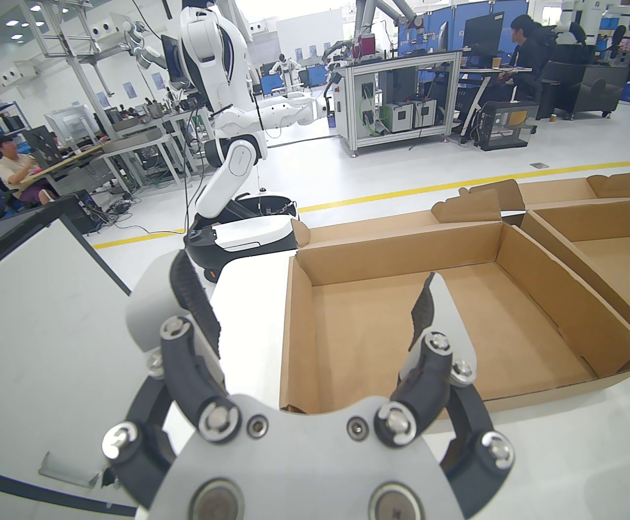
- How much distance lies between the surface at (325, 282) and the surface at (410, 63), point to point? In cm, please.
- Just about 300 cm.
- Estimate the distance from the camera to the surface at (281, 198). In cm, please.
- Close to 156 cm.
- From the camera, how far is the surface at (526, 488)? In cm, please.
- I'd say 17 cm.
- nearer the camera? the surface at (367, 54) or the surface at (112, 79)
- The surface at (367, 54) is nearer.
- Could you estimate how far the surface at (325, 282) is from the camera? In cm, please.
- Estimated at 38 cm.
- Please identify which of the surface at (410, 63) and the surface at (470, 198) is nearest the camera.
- Closer: the surface at (470, 198)
